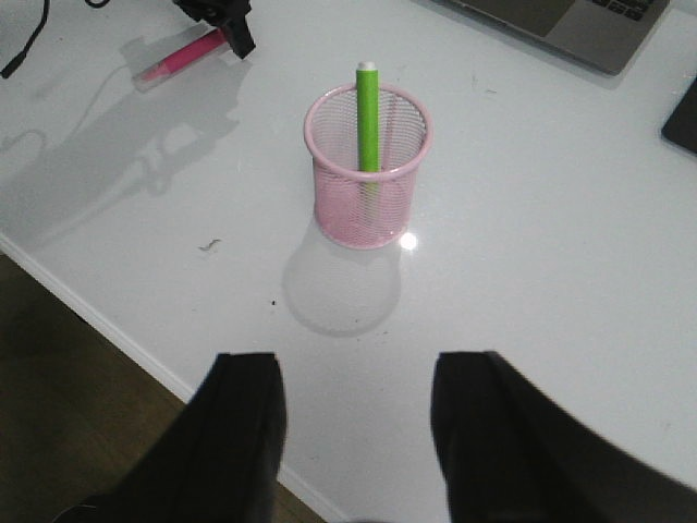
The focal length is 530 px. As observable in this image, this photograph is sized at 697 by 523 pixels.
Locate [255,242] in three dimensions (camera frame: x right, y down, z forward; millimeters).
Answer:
(-73, -5, 437)

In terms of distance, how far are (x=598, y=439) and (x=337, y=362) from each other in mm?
311

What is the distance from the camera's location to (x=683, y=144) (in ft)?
1.633

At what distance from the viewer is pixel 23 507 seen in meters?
1.045

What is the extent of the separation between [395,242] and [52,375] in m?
1.046

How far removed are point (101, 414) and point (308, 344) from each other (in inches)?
36.83

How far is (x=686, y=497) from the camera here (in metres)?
0.069

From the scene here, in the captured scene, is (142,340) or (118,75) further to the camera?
(118,75)

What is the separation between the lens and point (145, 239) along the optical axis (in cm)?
43.6

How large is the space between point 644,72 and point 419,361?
0.397 metres

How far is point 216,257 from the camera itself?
428 mm

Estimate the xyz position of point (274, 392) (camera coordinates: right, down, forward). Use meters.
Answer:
(-0.014, 0.028, 0.106)

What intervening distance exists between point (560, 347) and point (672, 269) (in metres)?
0.122

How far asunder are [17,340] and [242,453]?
1361 mm

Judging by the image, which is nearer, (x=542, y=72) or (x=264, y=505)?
(x=264, y=505)

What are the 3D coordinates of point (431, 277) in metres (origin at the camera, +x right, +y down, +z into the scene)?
(0.069, 0.022, 0.423)

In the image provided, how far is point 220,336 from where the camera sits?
0.394 metres

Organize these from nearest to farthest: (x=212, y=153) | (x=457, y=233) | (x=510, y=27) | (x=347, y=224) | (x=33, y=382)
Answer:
1. (x=347, y=224)
2. (x=457, y=233)
3. (x=212, y=153)
4. (x=510, y=27)
5. (x=33, y=382)

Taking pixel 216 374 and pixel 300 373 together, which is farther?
pixel 300 373

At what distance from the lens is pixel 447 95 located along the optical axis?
1.735ft

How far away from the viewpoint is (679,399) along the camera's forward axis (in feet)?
1.235

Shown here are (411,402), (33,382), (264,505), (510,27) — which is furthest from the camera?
(33,382)

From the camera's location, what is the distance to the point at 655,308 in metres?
0.412
